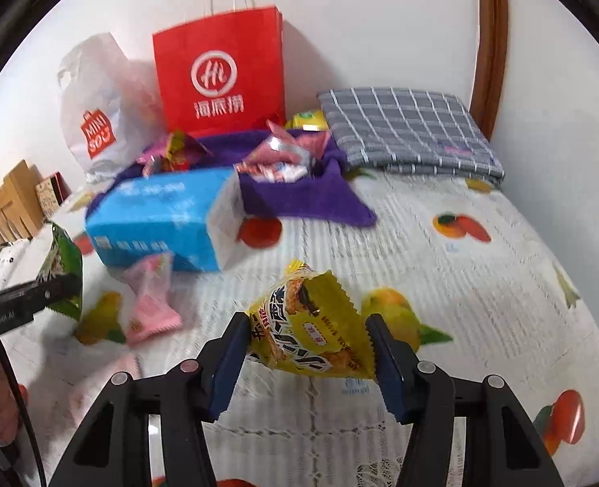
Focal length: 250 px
**Please identify which of the point at (456, 313) and the point at (376, 253) is nearest the camera.**
The point at (456, 313).

**The point at (499, 342): less than 0.096 m from camera?**
No.

**Tell me the distance from the camera to the point at (465, 344). Use meters. No need to be exact.**
Approximately 0.14 m.

**Would you say the point at (393, 393) or the point at (410, 135) is farther from the camera?**
The point at (410, 135).

**Could you estimate how far the point at (202, 106) is from the camera? Use meters. No need to be exact.**
Approximately 0.38 m.

**Next, the distance between the point at (499, 342) and the point at (376, 253). Use meters. No need to be exact.**
Approximately 0.14 m.

